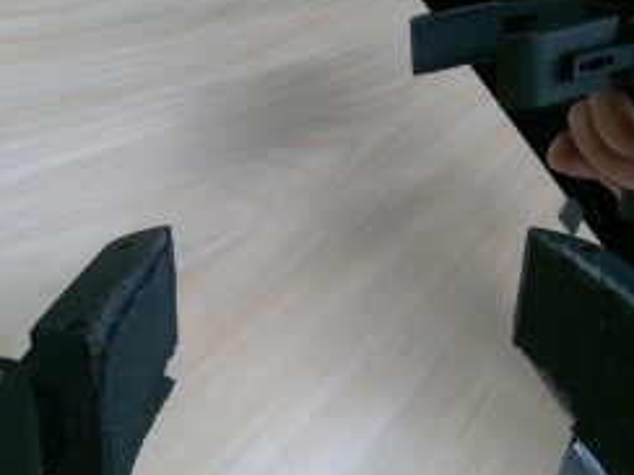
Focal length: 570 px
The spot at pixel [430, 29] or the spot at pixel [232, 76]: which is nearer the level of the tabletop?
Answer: It's the spot at pixel [232, 76].
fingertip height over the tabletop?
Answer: The tips are 136 millimeters up.
